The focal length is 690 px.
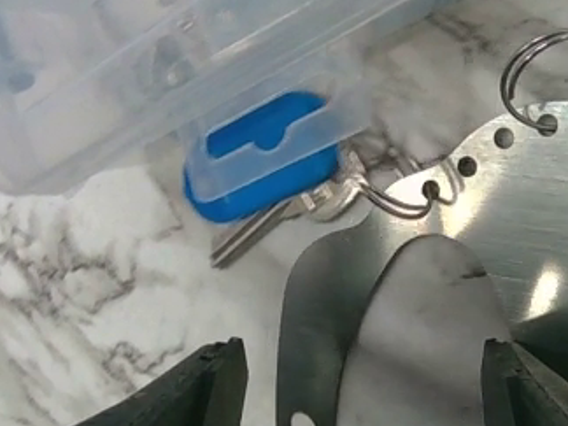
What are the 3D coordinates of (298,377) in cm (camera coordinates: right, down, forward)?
(0.4, 4.3, 17.7)

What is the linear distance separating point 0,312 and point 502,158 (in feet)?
0.59

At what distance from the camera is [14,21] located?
0.16 meters

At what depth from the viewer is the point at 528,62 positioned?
0.435 ft

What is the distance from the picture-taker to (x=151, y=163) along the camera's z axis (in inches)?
7.63

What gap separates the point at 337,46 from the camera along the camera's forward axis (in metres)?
0.12

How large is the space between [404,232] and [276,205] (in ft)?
0.11

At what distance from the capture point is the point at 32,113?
156 millimetres

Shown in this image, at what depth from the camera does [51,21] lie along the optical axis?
16.6cm

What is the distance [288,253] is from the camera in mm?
173

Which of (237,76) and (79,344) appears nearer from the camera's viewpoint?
(237,76)

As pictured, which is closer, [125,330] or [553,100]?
[553,100]

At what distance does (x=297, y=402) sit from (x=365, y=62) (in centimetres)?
8.8

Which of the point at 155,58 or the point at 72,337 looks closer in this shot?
the point at 155,58

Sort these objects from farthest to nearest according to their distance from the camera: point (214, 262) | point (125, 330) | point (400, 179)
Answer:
point (125, 330)
point (214, 262)
point (400, 179)

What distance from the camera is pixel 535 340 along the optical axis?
139mm

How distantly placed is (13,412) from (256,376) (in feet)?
0.37

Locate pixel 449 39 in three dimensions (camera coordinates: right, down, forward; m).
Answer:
(0.034, -0.036, 0.141)

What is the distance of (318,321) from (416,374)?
0.093ft

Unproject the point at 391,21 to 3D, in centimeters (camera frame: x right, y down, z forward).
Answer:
(2.3, -4.0, 14.6)

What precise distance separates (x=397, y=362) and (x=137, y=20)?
0.337 ft

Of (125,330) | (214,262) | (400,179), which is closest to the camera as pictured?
(400,179)

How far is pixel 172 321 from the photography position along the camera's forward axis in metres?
0.20
